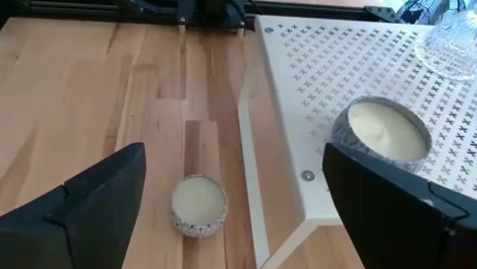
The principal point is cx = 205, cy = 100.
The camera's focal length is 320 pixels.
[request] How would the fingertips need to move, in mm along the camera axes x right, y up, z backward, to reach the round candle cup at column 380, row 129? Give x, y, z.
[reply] 105, -2, -107
